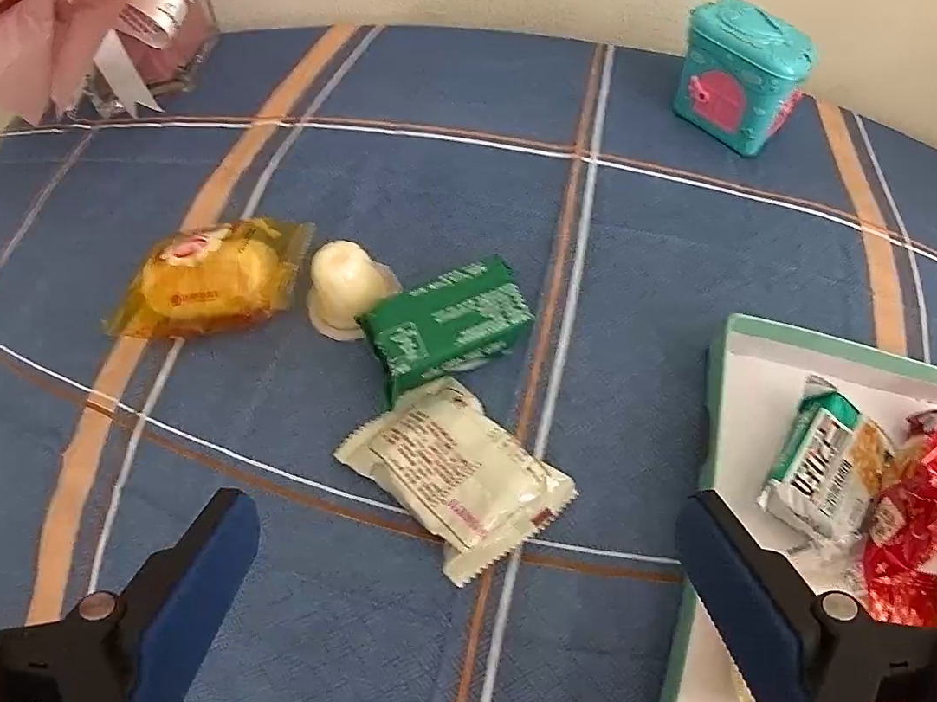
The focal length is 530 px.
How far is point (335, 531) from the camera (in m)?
0.218
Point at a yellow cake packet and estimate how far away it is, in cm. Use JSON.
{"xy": [212, 278], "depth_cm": 23.9}
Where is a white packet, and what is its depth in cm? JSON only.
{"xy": [456, 479], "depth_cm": 21.0}
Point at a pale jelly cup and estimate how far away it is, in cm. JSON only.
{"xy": [345, 282], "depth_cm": 24.2}
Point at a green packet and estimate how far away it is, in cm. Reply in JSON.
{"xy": [444, 320], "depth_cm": 23.6}
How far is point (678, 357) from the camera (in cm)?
24.8
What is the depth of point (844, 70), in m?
0.342
